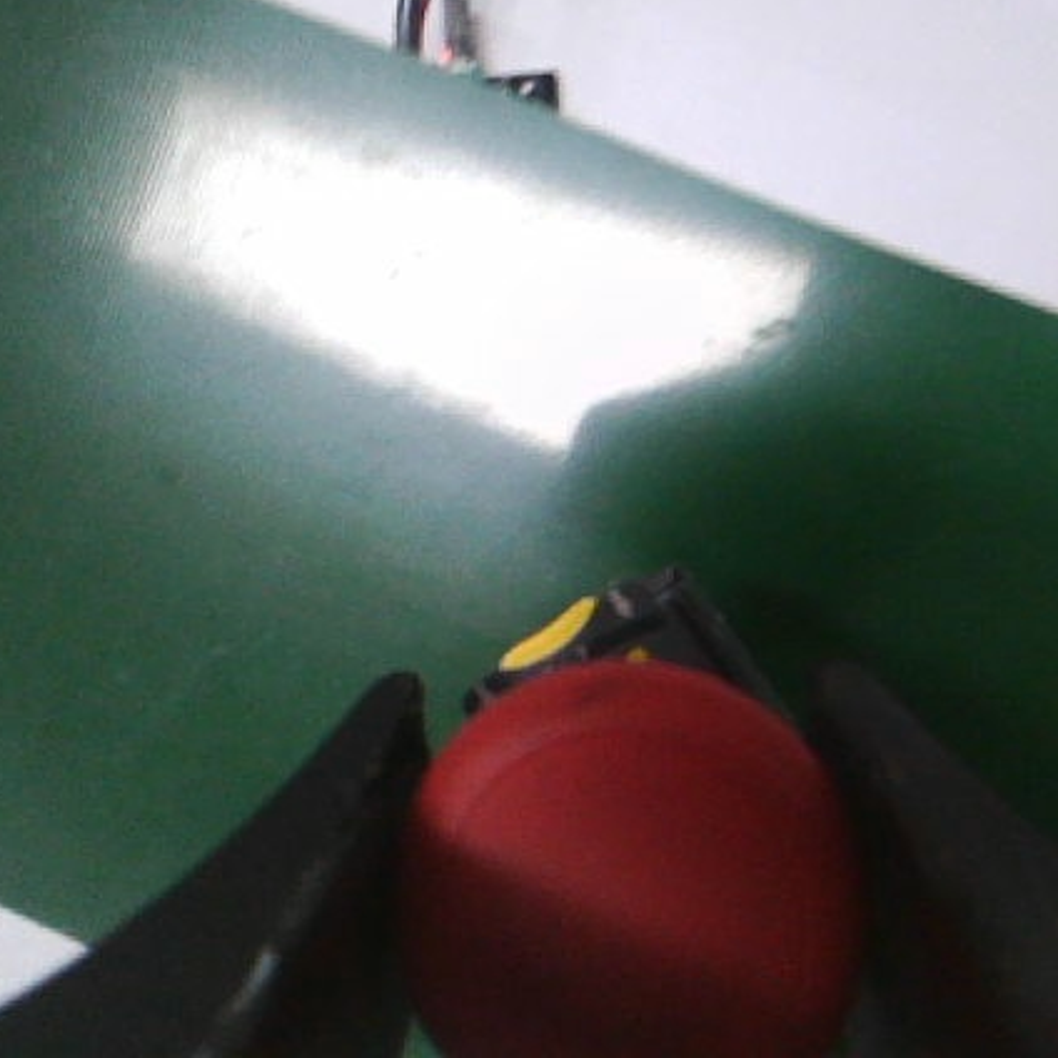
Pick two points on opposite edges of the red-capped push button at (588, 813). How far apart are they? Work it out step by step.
Actual span ≈ 3.3 cm
Opposite edges: (410, 813), (847, 813)
Span in pixels = 847 - 410 = 437 px
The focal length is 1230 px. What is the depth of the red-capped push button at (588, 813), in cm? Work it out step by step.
Distance = focal length * actual span / span in pixels = 1230 * 3.3 / 437 = 9.3 cm
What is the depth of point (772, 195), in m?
0.266
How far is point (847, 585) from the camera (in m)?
0.192
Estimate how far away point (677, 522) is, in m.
0.194
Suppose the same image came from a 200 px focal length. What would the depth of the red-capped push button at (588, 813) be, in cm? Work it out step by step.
Distance = focal length * actual span / span in pixels = 200 * 3.3 / 437 = 1.5 cm
